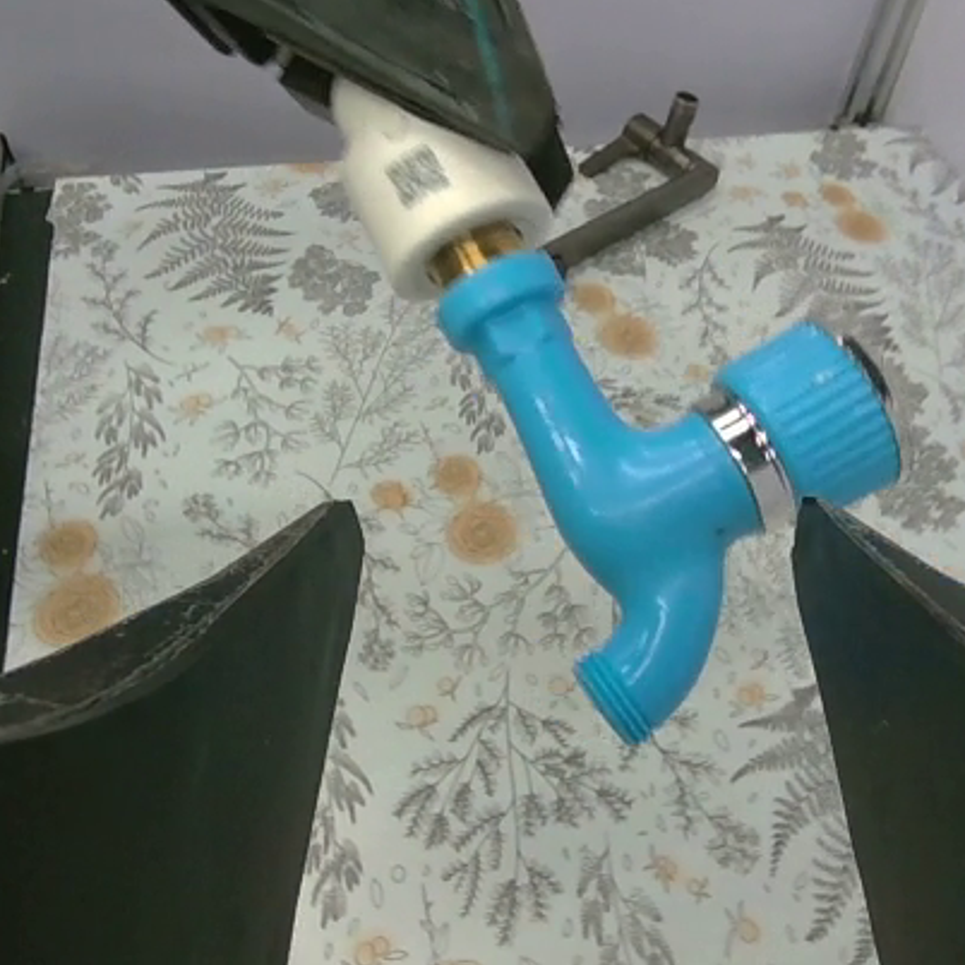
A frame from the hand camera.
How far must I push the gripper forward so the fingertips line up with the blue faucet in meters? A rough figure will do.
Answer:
0.02 meters or so.
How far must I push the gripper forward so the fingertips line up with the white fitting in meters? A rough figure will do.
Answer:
0.07 meters or so.
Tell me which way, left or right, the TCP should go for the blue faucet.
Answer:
That's right.
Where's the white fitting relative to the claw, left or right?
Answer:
Confirmed: left.
